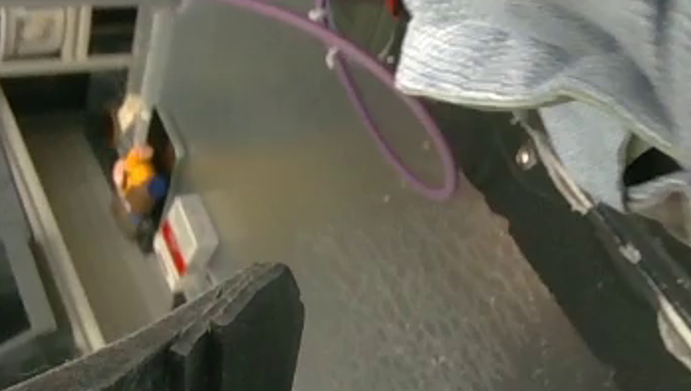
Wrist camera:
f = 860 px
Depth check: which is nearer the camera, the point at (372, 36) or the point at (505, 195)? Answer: the point at (505, 195)
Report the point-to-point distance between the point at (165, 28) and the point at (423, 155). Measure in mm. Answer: around 441 millimetres
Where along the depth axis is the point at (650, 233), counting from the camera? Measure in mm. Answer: around 389 millimetres
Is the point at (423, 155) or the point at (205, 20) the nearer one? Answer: the point at (423, 155)
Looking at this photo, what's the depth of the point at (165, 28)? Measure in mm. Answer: around 900 millimetres
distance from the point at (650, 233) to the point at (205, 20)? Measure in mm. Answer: around 532 millimetres
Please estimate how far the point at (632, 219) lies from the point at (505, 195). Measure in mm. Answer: around 95 millimetres
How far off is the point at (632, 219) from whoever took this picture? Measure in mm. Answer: around 397 millimetres
